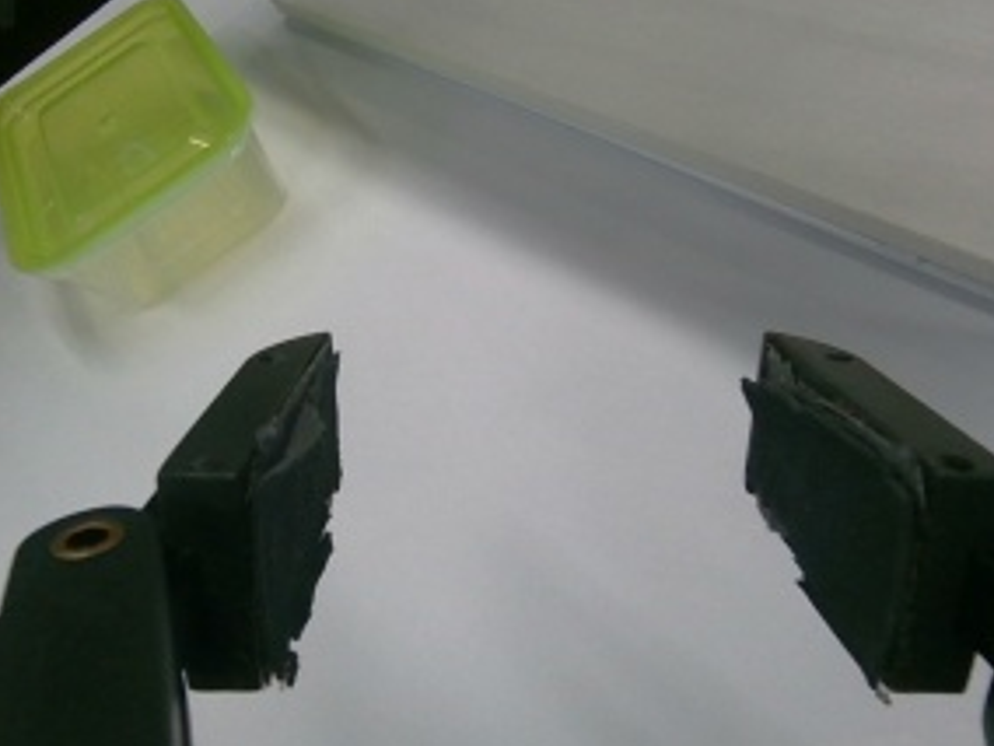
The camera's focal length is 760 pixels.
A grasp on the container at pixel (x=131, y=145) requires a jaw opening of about 0.11 m.
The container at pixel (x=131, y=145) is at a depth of 0.31 m.
